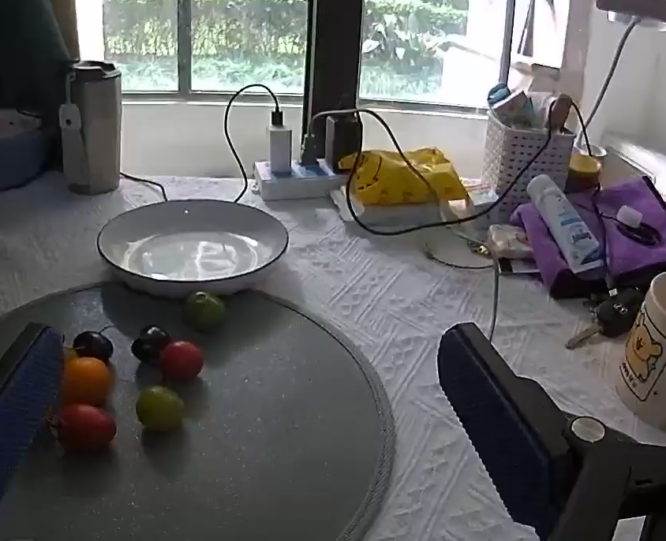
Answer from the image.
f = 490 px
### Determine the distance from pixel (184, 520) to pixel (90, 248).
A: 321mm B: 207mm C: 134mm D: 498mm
A

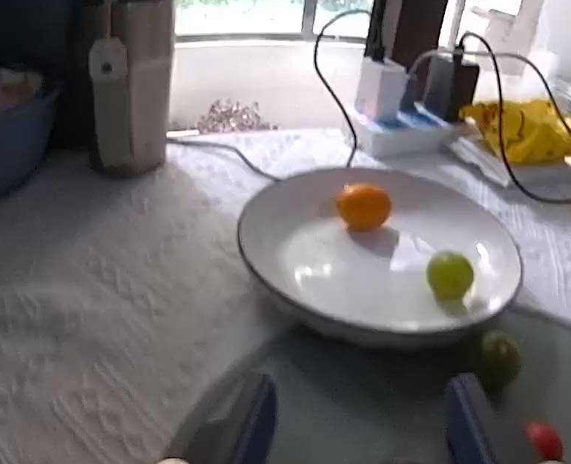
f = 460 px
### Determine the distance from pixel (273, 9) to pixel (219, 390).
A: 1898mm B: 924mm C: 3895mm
A

